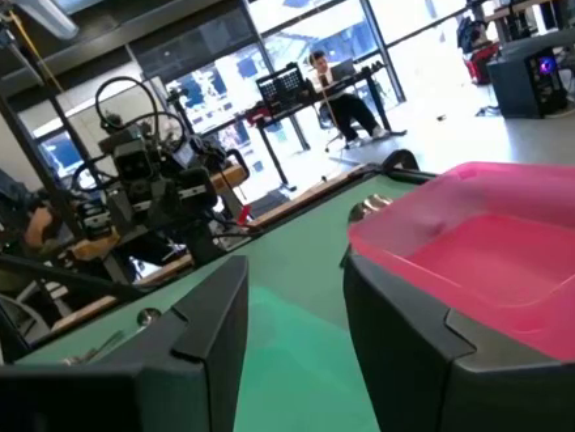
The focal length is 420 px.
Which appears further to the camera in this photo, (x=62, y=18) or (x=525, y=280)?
(x=62, y=18)

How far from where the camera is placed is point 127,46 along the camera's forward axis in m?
4.074

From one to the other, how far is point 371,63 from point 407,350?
4879mm

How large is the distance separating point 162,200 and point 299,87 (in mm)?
3754

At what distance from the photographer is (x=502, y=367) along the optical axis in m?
0.059

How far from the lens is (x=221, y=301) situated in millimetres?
77

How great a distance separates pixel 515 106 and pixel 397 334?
400.4cm

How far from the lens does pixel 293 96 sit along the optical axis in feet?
13.487

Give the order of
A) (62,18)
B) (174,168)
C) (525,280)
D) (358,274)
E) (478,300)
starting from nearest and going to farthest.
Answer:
(358,274) < (478,300) < (525,280) < (174,168) < (62,18)

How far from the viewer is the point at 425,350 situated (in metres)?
0.068

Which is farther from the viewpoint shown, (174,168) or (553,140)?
(553,140)

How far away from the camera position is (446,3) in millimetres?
4686

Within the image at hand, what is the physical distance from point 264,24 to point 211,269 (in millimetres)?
4174

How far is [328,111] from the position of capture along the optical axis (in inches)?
169.81

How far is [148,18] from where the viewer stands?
405.4 cm

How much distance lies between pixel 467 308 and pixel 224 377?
285 mm

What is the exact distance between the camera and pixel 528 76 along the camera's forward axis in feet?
10.749

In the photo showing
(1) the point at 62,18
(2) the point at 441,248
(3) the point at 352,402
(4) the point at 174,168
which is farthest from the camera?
(1) the point at 62,18

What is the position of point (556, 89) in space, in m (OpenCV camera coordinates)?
(2.038, -0.961, 3.297)

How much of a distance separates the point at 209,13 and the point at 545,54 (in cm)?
302.2

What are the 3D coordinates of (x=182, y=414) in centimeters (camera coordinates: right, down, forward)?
(-1.1, 2.2, 4.6)

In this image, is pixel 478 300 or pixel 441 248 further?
pixel 441 248

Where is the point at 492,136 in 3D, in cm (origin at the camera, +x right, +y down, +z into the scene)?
(159.0, -61.8, 337.6)
